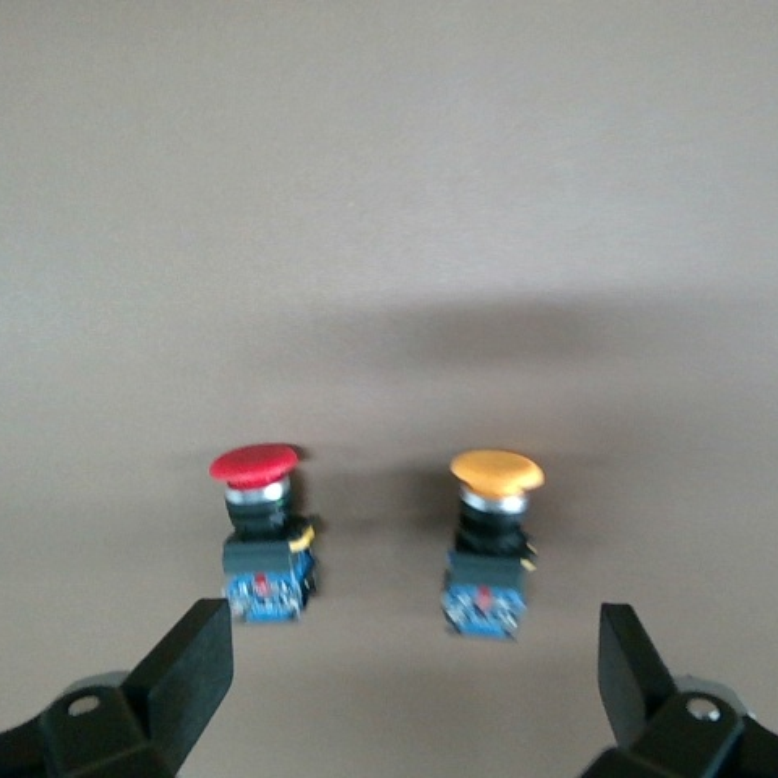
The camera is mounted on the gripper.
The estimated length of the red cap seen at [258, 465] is 0.04 metres.
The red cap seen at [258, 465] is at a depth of 0.28 metres.
